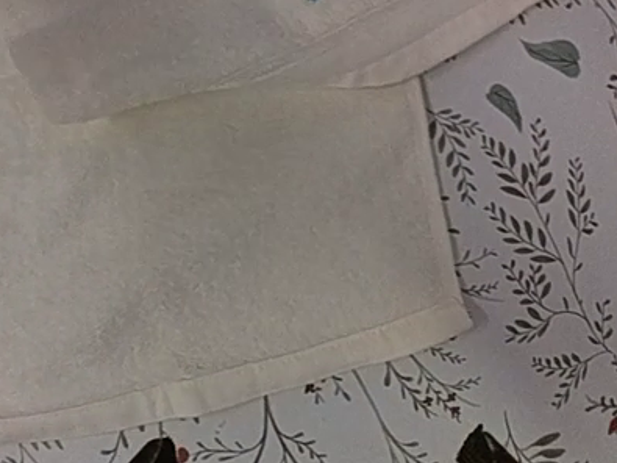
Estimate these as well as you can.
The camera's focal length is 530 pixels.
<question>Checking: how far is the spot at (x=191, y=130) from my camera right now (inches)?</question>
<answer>8.2 in</answer>
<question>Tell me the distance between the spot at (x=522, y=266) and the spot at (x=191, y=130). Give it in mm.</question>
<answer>150 mm</answer>
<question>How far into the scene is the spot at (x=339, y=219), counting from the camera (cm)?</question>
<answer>21.0 cm</answer>
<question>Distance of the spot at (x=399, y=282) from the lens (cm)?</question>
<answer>20.8 cm</answer>
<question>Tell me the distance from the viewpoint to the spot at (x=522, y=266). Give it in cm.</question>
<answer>21.5 cm</answer>
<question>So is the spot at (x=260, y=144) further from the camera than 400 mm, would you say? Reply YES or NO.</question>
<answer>NO</answer>
